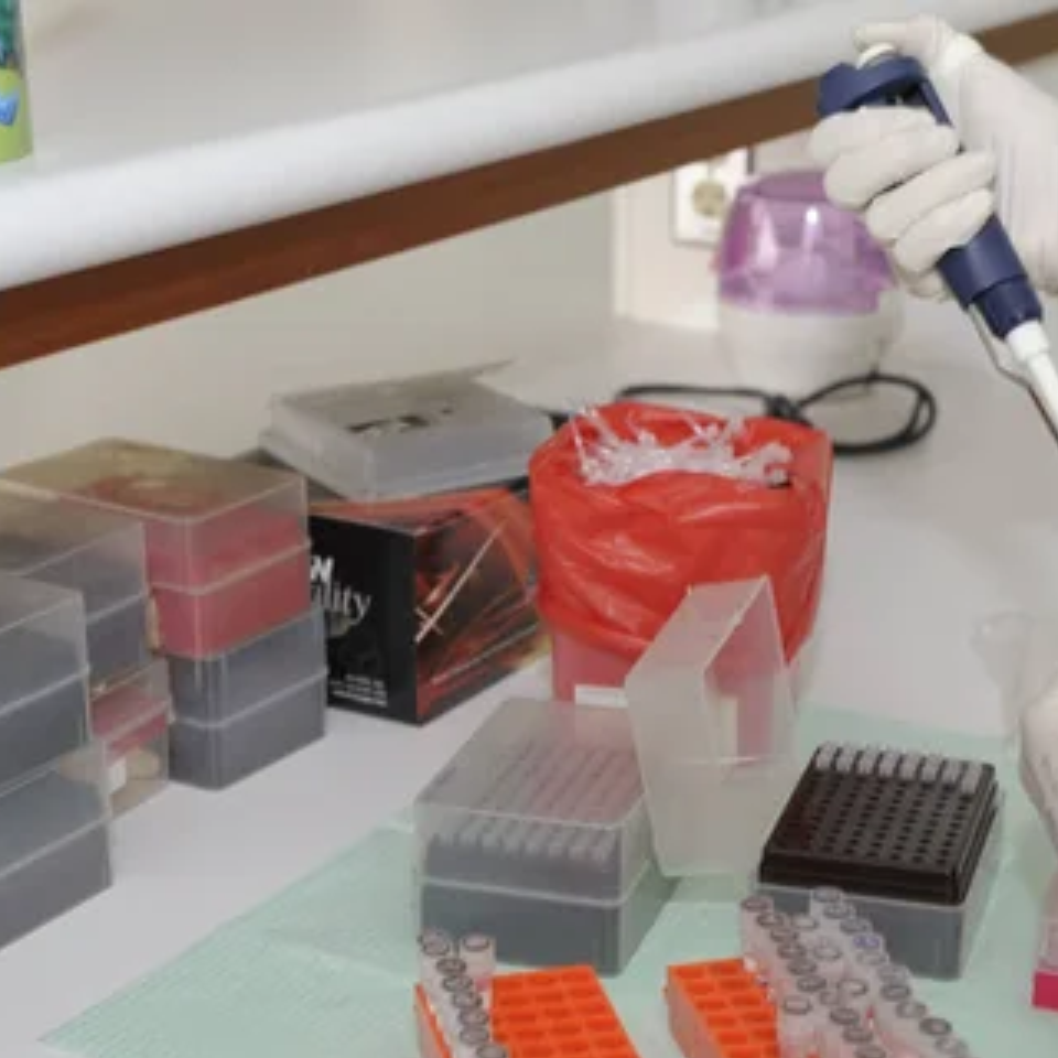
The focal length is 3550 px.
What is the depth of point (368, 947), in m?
1.37
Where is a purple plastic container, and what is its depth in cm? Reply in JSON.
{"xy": [798, 252], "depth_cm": 203.9}
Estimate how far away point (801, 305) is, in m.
2.03
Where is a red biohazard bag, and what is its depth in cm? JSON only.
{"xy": [669, 527], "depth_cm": 150.9}
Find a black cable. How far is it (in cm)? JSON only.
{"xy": [808, 401], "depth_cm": 200.1}
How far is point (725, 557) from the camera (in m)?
1.52
